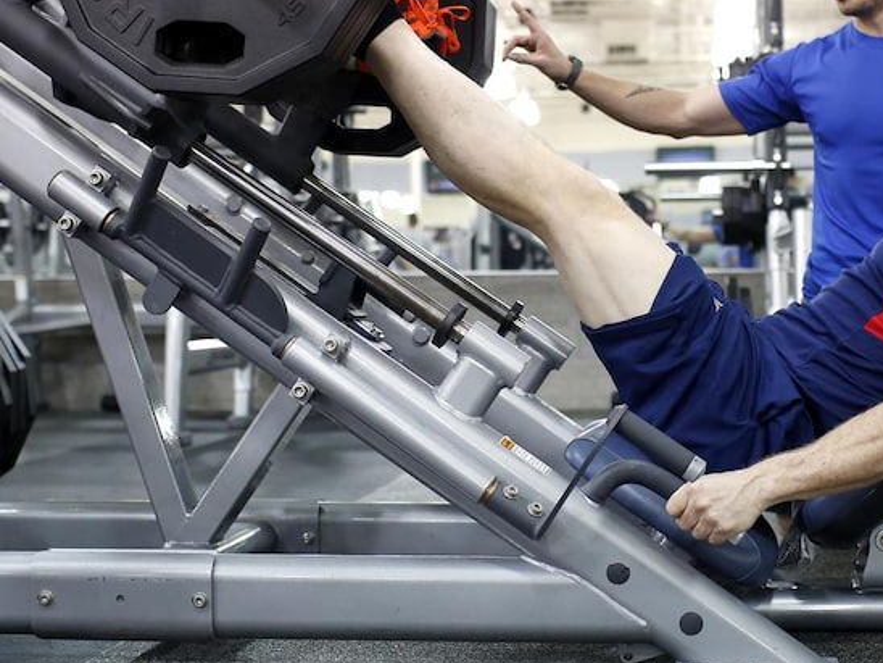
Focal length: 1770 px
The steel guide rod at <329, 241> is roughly 0.03 m across.
